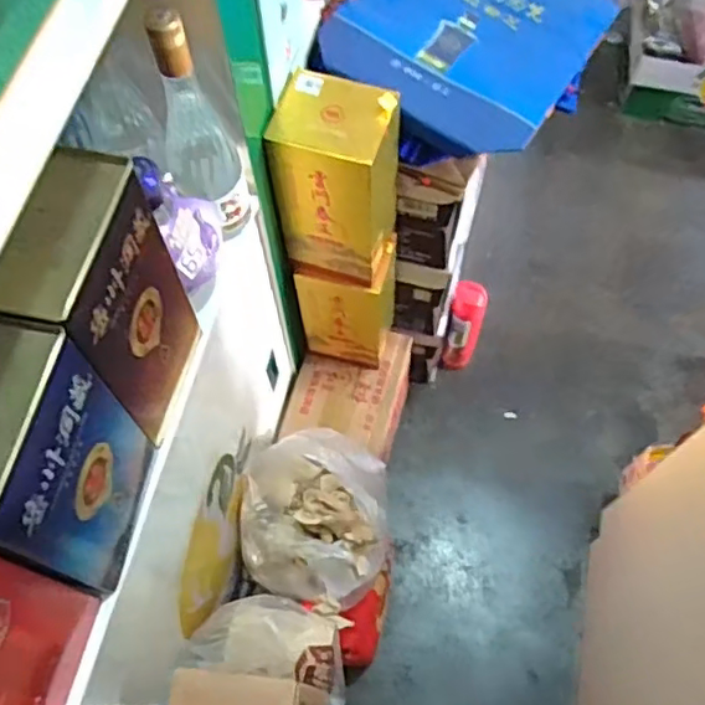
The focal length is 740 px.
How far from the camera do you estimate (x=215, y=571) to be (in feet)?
3.41

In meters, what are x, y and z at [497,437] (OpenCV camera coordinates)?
(0.307, 0.181, 1.575)

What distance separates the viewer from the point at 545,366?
1609mm

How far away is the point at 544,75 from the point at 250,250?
0.47 m

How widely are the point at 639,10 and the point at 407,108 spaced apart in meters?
1.31

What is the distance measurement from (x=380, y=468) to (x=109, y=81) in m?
0.73

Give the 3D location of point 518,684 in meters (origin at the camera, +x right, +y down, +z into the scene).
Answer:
(0.303, 0.608, 1.355)

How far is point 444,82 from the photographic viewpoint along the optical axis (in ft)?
3.15

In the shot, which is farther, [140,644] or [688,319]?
[688,319]

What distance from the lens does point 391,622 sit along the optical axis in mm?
1394

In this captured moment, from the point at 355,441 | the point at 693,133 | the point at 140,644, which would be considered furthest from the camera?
the point at 693,133

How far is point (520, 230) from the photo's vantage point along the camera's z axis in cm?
174.7

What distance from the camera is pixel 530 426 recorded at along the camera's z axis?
157.6 centimetres

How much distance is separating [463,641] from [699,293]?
92.6 cm

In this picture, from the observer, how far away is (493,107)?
0.93 m

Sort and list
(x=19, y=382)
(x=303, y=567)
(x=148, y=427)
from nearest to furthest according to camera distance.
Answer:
(x=19, y=382) → (x=148, y=427) → (x=303, y=567)

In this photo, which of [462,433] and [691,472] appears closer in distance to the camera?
[691,472]

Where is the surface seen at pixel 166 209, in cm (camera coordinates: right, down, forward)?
(-18.0, -13.9, 71.7)

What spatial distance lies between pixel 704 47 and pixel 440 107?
1.20 metres

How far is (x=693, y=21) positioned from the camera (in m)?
1.80

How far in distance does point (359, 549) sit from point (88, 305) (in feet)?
2.34

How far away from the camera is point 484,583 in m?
1.44
